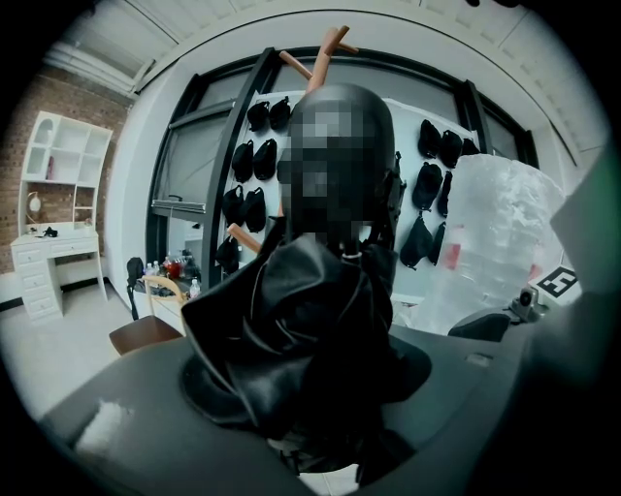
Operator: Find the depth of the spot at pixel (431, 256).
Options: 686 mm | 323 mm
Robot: 686 mm
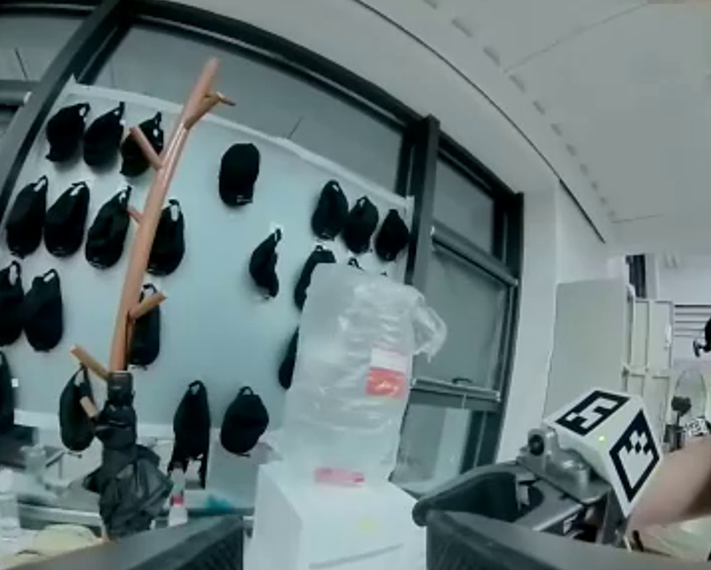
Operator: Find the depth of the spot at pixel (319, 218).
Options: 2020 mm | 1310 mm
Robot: 1310 mm
